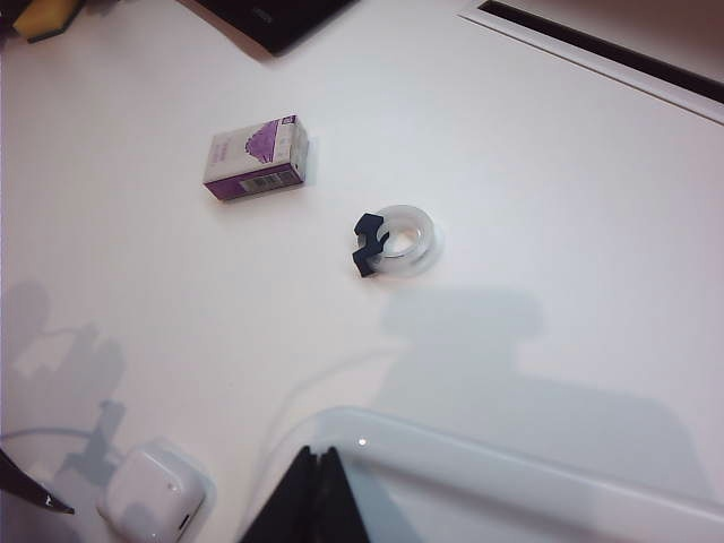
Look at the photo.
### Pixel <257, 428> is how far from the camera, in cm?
29.5 centimetres

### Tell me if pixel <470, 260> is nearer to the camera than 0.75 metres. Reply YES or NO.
YES

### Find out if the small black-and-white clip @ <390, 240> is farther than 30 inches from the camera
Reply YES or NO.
NO

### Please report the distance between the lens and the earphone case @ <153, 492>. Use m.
0.269 metres

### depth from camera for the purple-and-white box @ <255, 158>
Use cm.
39.2 centimetres

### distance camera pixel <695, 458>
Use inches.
8.6 inches

